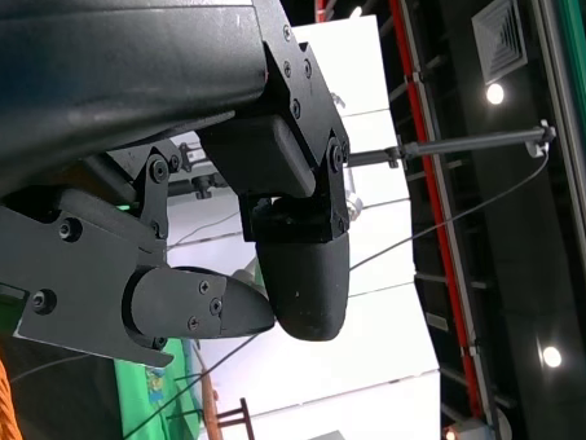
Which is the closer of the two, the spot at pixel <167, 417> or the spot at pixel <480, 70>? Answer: the spot at pixel <167, 417>
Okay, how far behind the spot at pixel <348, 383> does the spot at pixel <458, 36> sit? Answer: 1.16 metres
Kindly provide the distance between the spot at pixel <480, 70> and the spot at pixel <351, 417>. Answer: 2.24 metres
